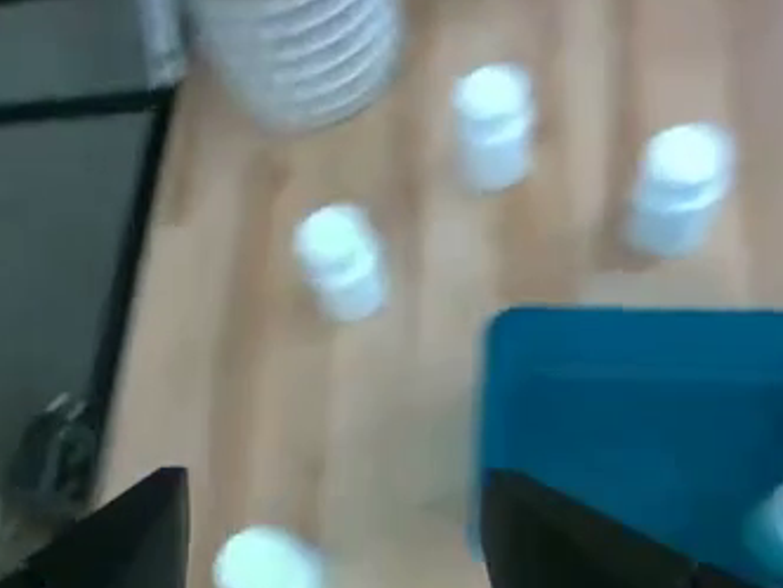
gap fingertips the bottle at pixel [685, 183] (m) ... 0.35
